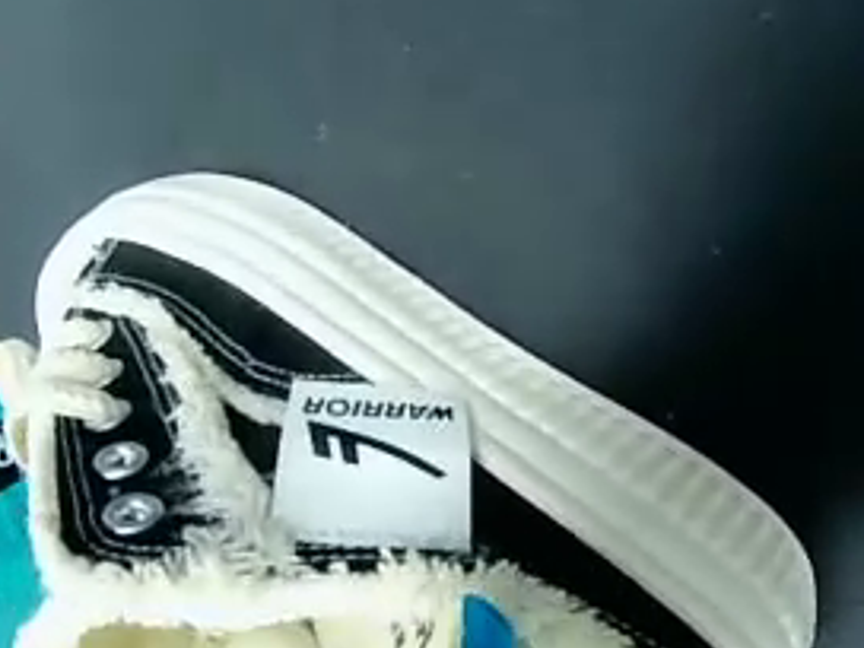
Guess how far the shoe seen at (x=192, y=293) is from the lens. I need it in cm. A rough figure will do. I'd say 15 centimeters.
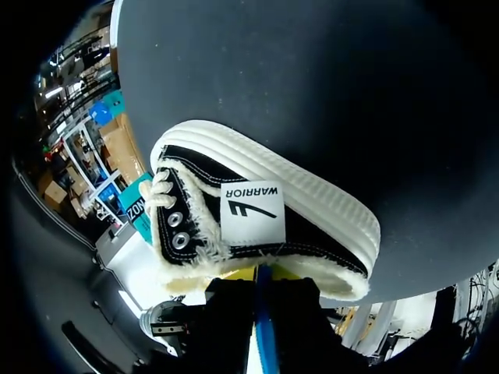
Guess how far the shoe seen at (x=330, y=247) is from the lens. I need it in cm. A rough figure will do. I'd say 8 centimeters.
